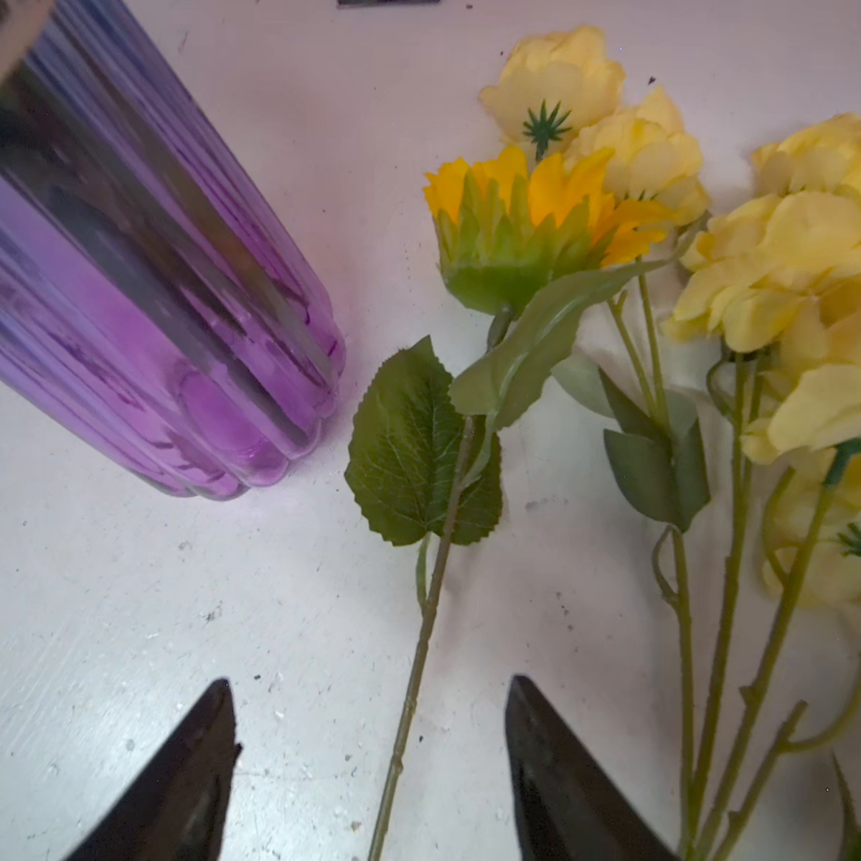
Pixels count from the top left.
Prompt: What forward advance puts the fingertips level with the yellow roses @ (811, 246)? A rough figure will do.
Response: Roughly 11 cm.

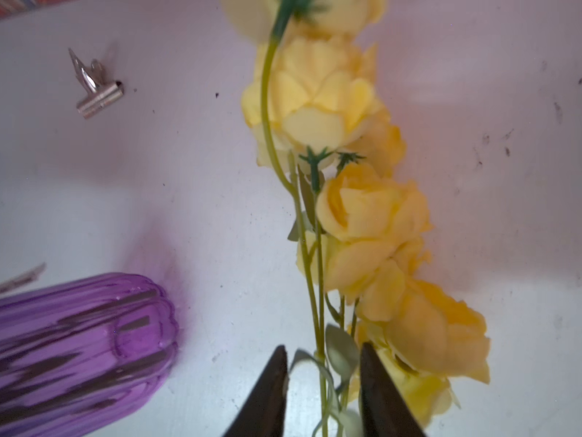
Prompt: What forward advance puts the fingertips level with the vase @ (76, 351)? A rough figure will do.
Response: Roughly 4 cm.

